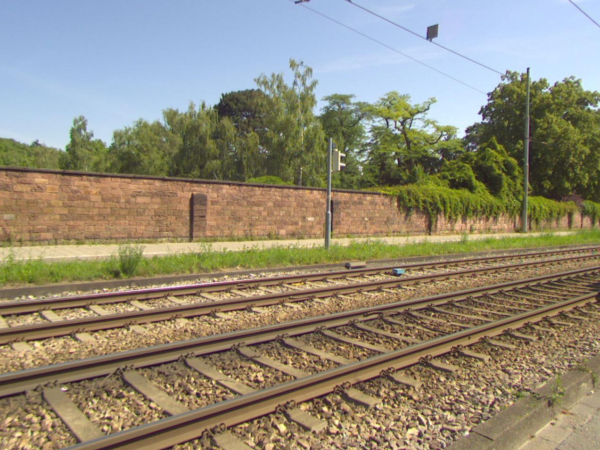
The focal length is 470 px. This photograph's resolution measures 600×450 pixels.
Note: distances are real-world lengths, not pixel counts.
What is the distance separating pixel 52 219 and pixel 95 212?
47.7 inches

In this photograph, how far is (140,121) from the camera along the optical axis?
62.0m

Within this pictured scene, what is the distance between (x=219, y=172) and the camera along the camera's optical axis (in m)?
46.6

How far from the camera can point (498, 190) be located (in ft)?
106

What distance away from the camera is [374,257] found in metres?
13.4

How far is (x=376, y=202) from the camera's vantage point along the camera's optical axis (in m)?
22.6

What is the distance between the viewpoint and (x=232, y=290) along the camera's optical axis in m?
8.59

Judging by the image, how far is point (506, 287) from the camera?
9767 mm

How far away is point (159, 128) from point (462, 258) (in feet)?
184

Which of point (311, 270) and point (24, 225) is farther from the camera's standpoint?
point (24, 225)

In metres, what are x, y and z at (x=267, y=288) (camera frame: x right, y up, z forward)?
(-0.63, -1.16, 8.91)

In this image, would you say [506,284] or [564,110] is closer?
[506,284]

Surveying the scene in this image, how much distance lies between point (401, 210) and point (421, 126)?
2490cm

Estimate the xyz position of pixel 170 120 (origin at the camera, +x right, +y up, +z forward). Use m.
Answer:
(-18.11, 14.06, 64.40)

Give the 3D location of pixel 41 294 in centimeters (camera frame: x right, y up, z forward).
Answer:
(-409, -106, 722)

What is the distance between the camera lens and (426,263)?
13399 mm

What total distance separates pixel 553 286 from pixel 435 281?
2519 mm

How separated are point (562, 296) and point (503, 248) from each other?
31.6ft

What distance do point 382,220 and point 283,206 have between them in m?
6.40

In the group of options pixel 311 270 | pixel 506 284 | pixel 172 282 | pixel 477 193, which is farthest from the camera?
pixel 477 193

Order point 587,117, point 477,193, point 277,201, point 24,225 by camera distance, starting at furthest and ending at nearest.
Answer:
point 587,117, point 477,193, point 277,201, point 24,225

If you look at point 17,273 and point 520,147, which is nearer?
point 17,273

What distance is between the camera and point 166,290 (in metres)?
7.86
